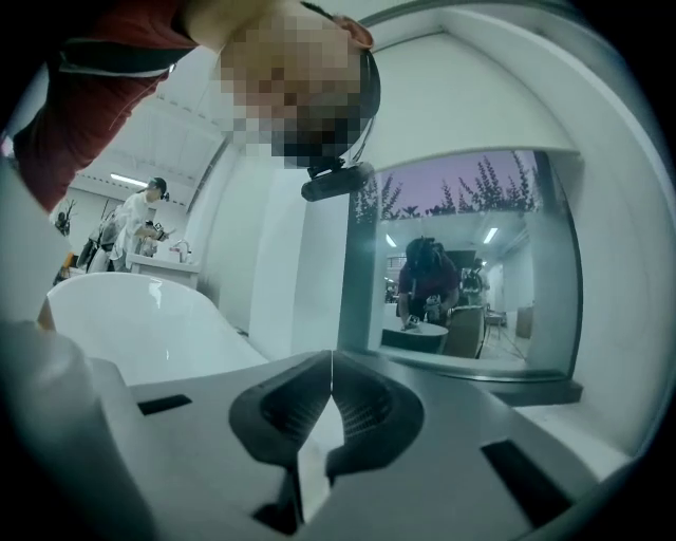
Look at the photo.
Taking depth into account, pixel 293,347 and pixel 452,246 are 59.4cm apart.
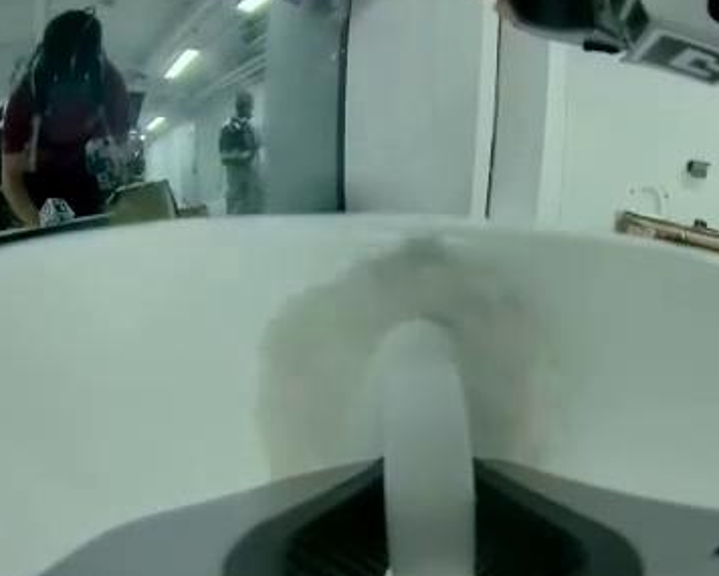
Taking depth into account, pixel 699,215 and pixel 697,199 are 13.4cm apart.
